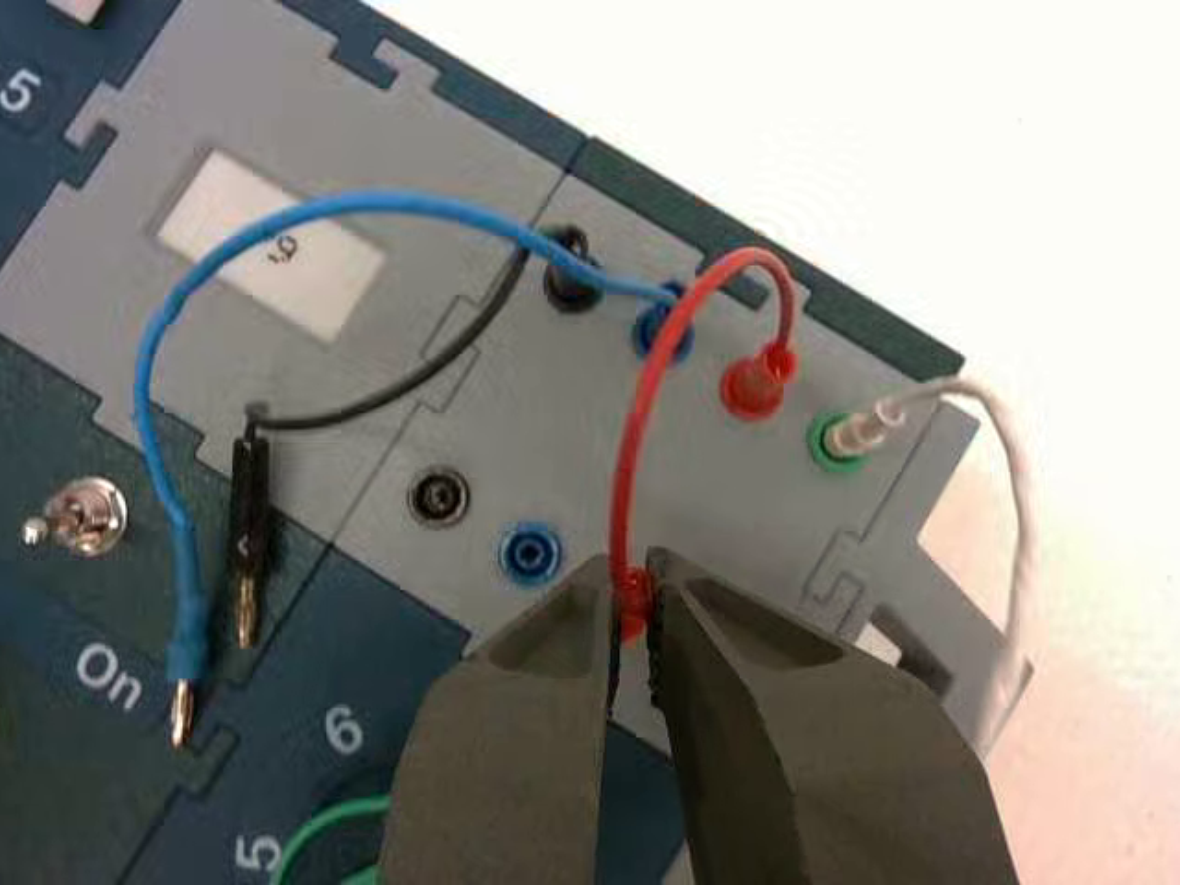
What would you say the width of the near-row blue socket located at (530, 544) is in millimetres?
14 mm.
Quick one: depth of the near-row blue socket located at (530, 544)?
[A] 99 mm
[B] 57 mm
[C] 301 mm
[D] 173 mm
[D]
